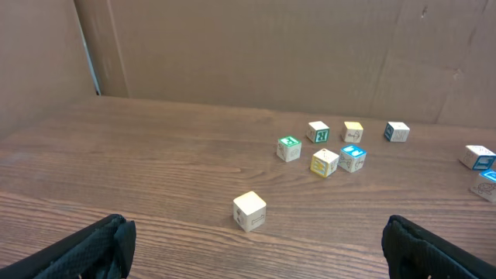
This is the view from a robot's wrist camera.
In a straight line, how far is the yellow-rimmed cube @ x=352, y=132 from the fingertips, in centimetres? 43.4 cm.
Distance, please: fingertips to the pale cube @ x=249, y=204. Use centimetres. 20.6 cm.
